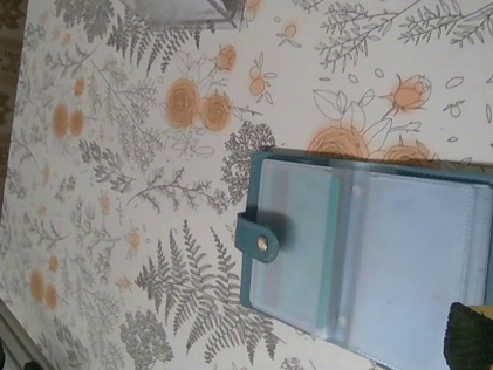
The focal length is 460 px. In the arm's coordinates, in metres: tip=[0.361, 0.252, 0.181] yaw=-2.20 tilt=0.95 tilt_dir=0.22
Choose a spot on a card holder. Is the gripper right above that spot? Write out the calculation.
Card holder: at (372, 264)
Where the gripper would land: (476, 264)
Error right in the image ≈ -0.049 m
Error up in the image ≈ -0.002 m
Image right, in the arm's axes = (cos(yaw), sin(yaw)) = (cos(-2.20), sin(-2.20)) = (-0.589, -0.808)
Image up, in the arm's axes = (-sin(yaw), cos(yaw)) = (0.808, -0.589)
Move = error right · image right + error up · image up = -0.049 · (-0.589, -0.808) + (-0.002) · (0.808, -0.589) = (0.027, 0.041) m
New position = tip + move = (0.361, 0.252) + (0.027, 0.041) = (0.388, 0.293) m
Distance to move = √(0.027² + 0.041²) = 0.049 m
Lined up (within 0.02 m)? 0.049 ≥ 0.02, so no
